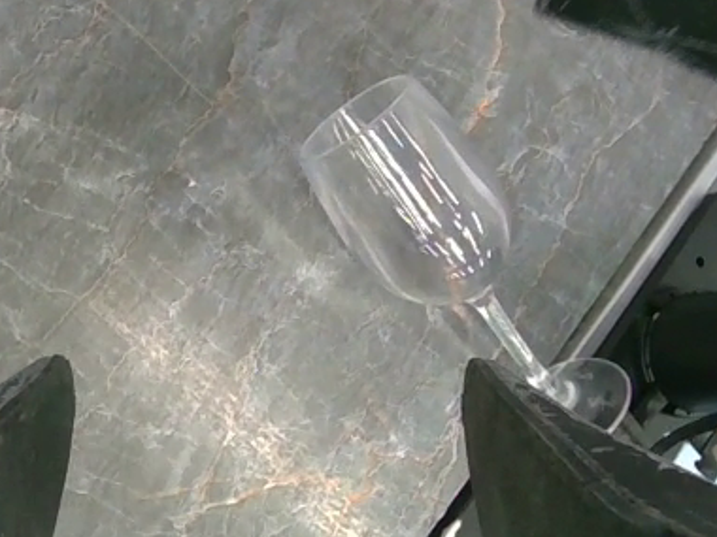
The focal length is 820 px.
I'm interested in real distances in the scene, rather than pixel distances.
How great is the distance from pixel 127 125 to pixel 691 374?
0.29m

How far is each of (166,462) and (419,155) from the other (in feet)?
0.60

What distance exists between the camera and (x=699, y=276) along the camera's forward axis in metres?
0.47

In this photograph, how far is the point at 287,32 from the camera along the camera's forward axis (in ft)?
1.24

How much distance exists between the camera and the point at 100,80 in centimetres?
33.4

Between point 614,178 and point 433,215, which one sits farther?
point 614,178

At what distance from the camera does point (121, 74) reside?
0.34 m

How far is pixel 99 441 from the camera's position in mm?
319

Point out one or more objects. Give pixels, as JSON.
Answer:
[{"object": "clear glass", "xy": [408, 193]}]

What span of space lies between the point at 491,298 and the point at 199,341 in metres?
0.15

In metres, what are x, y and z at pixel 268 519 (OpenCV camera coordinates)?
(-0.039, 0.109, 0.350)

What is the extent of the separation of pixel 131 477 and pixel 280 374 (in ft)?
0.26

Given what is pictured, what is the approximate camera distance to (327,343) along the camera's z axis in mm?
371

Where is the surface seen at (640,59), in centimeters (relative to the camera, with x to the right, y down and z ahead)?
(15.8, -11.9, 47.9)

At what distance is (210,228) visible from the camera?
1.149 ft

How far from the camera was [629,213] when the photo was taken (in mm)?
463

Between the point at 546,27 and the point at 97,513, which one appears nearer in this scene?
the point at 97,513

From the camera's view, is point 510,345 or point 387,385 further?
point 510,345
